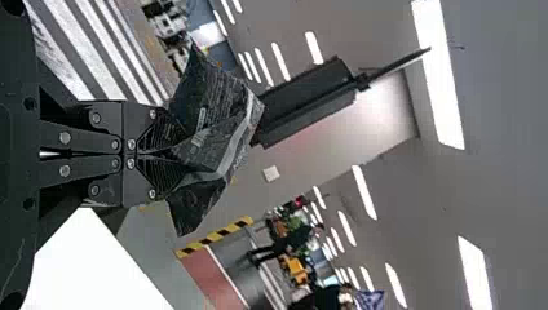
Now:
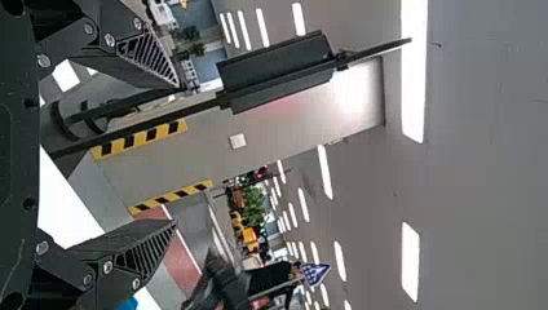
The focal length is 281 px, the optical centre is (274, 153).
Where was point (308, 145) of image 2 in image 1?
[342, 167]
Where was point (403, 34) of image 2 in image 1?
[422, 44]
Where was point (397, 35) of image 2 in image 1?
[415, 46]
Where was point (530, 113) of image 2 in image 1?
out of view
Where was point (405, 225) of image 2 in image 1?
[461, 240]
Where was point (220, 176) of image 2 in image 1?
[259, 212]
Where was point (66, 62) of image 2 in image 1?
hidden
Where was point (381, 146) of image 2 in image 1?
[420, 158]
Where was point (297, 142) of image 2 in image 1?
[331, 167]
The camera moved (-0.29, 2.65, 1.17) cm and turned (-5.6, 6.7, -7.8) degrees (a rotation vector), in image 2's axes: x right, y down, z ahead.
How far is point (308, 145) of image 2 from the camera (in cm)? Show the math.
In image 1: (342, 167)
Lens distortion: small
Without the rotation = (342, 167) rotated by (5.6, -6.7, 7.8) degrees = (307, 146)
Disparity in x = 307 - 308 = -1 px, too small to triangulate
Estimated depth ≈ 282.1 cm
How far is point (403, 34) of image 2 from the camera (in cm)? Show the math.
In image 1: (422, 44)
Lens distortion: small
Without the rotation = (422, 44) rotated by (5.6, -6.7, 7.8) degrees = (402, 37)
Disparity in y = 37 - 34 = 3 px, too small to triangulate
Estimated depth ≈ 222.3 cm
